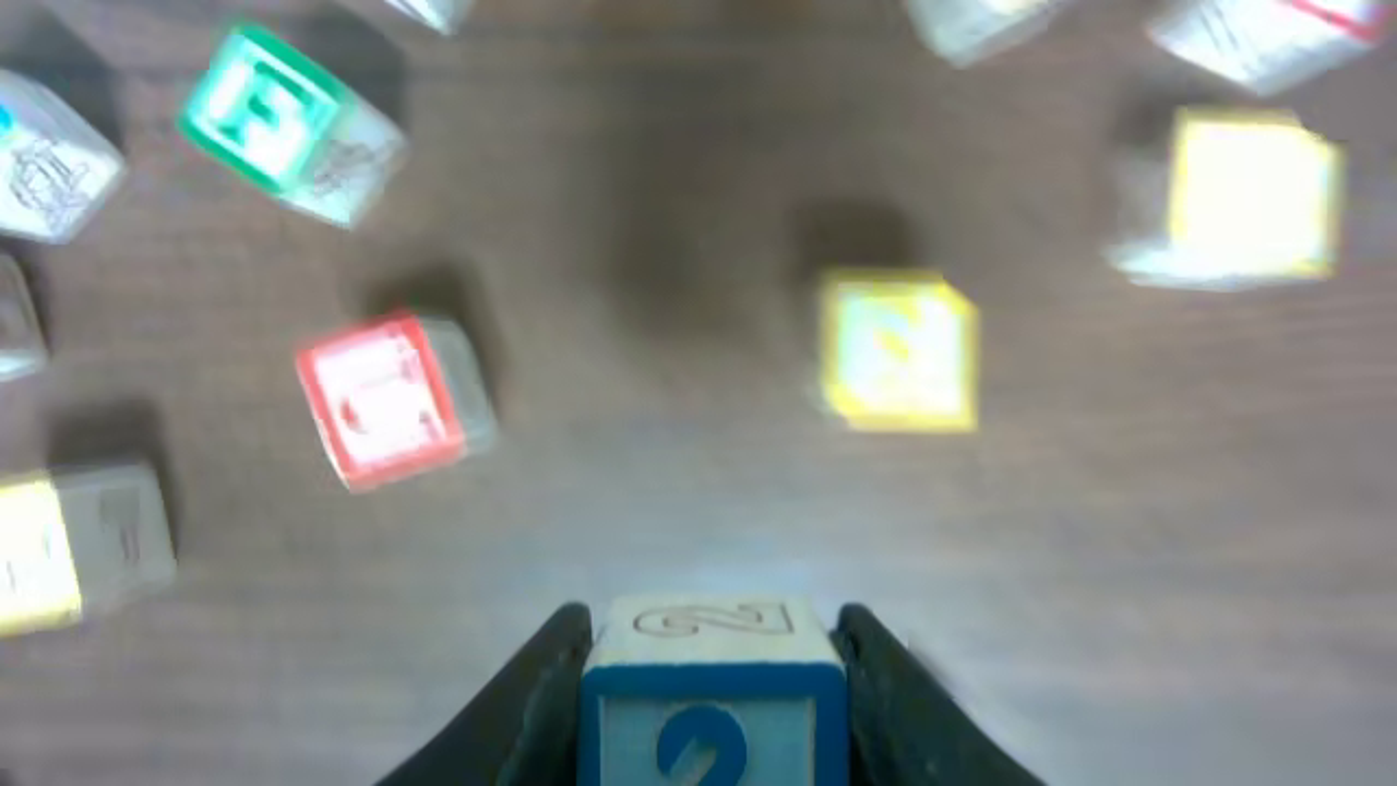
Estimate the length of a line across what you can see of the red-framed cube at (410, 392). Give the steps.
Physical span ≈ 3.9 cm
Endpoints: (316, 424), (478, 370)
Span in the image = √((478 - 316)² + (424 - 370)²) = 171 px
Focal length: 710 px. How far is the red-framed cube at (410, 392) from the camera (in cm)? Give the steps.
Depth = focal length · physical span / span in the image = 710 · 3.9 / 171 = 16.2 cm
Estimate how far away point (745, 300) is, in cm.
18.9
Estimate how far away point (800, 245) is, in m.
0.189
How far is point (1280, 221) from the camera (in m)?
0.158
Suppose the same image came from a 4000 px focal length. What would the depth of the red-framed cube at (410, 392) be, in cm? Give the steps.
Depth = focal length · physical span / span in the image = 4000 · 3.9 / 171 = 91.2 cm
